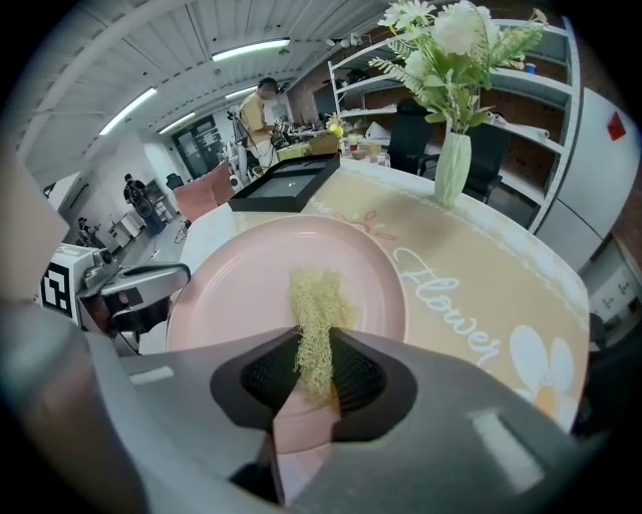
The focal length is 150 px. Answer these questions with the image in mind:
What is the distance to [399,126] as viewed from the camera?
1131mm

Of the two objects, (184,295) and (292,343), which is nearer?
(292,343)

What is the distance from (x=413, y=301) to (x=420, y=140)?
5.315 feet

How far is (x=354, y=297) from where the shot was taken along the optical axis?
0.142m

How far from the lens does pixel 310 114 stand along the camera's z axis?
3514 mm

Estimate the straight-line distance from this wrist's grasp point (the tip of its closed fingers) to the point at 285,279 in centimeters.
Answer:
8.3

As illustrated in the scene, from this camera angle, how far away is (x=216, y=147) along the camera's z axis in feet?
11.786

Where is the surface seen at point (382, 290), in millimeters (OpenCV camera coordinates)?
(59, 34, 128)

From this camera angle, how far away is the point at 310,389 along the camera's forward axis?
0.092 meters

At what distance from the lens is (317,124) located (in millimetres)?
3139

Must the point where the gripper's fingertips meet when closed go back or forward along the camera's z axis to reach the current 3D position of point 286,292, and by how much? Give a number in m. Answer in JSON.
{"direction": "forward", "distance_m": 0.060}

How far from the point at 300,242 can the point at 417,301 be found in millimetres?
162

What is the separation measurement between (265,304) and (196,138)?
5.963 meters

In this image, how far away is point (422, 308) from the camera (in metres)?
0.125

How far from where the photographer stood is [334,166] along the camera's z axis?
1.377ft

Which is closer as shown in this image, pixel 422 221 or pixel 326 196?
pixel 422 221

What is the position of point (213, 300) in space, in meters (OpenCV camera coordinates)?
(-0.138, 0.064, 0.173)

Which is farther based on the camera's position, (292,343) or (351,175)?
(351,175)

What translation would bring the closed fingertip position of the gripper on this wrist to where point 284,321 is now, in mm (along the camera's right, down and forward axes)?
(-27, 17, 37)

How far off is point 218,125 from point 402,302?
19.383ft

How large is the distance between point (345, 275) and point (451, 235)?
0.562 feet

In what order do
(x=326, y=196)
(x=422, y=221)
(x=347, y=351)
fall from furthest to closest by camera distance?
(x=326, y=196)
(x=422, y=221)
(x=347, y=351)

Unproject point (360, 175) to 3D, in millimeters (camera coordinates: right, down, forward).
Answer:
(115, -208, 373)

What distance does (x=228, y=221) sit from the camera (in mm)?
343

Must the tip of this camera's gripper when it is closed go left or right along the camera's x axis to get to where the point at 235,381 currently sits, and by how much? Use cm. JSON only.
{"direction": "left", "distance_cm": 2.2}

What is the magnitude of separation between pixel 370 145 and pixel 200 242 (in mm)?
1201

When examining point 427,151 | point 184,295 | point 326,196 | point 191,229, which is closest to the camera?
point 184,295
